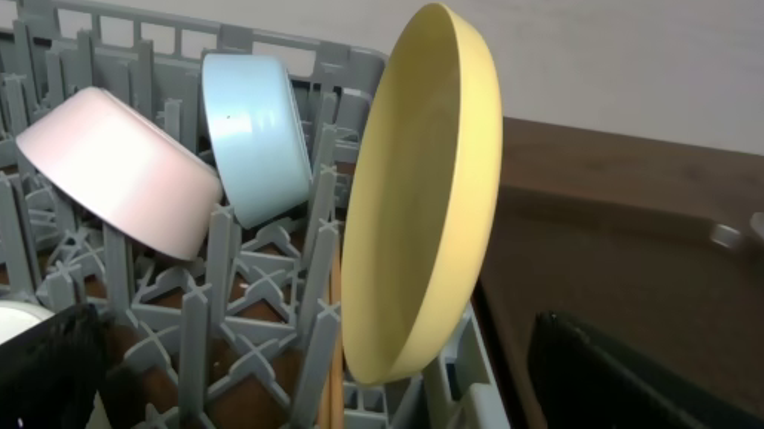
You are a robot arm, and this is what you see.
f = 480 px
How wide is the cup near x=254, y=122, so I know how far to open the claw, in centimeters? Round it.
5
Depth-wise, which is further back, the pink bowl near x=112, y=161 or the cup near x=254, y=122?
cup
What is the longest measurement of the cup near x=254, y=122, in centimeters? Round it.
10
